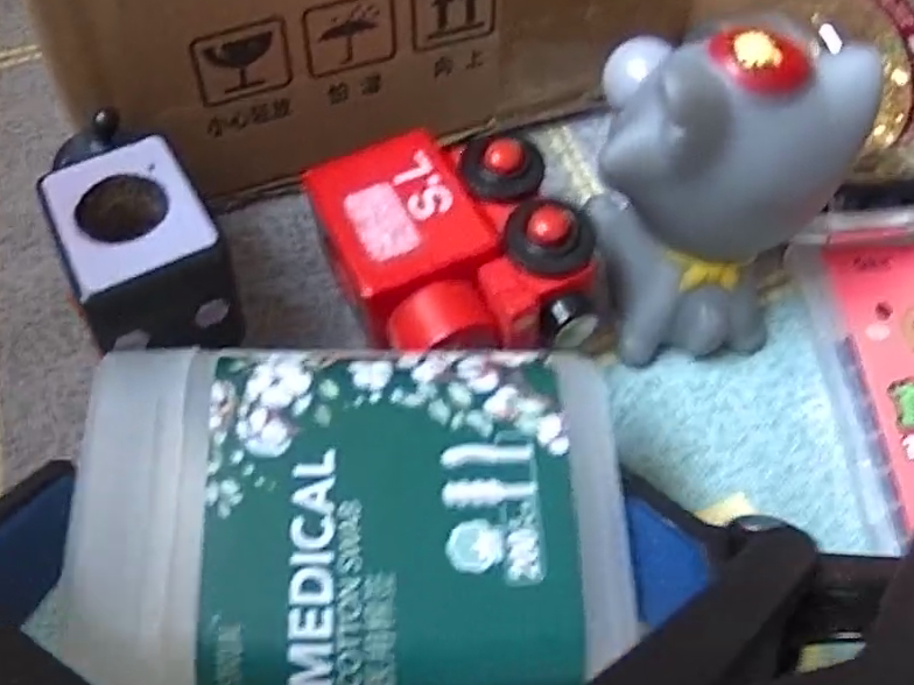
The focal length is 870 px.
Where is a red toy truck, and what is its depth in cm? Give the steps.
Position in the image: (451, 249)
Edges: (324, 242), (593, 237)
Apparent size = sqrt((593 - 324)^2 + (242 - 237)^2) = 269 px
Actual size ≈ 5.4 cm
Depth = focal length * actual size / apparent size = 870 * 5.4 / 269 = 17.5 cm
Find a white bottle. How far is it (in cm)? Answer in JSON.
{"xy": [335, 534], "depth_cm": 11.6}
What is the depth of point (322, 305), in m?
0.196
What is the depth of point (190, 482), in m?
0.121
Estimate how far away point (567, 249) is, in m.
0.167
